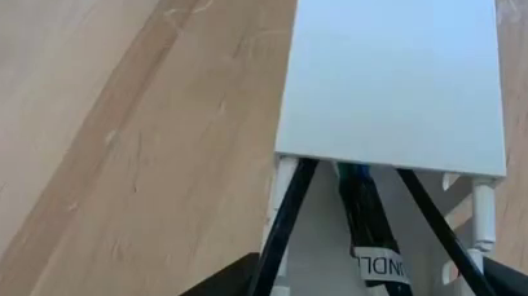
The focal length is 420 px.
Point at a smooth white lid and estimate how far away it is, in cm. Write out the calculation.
Pixel: (394, 61)
Opposite edges: (287, 74), (498, 74)
Span in pixels = 498 - 287 = 211 px
True span: about 4.7 cm
Distance = focal length * true span / span in pixels = 420 * 4.7 / 211 = 9.4 cm
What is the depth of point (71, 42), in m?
0.160
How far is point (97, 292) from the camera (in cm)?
13.1
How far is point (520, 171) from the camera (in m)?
0.154
